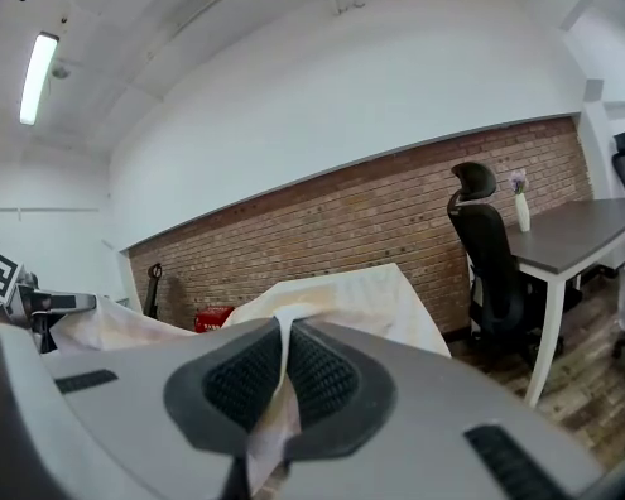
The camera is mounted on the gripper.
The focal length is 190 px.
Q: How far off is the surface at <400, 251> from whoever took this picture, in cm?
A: 129.5 cm
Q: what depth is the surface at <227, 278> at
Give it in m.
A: 1.705 m
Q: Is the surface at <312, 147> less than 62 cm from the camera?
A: no
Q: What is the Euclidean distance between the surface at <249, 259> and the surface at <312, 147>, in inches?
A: 41.5 in
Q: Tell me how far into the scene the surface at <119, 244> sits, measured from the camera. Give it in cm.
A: 206.6 cm
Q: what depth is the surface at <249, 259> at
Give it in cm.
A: 160.9 cm
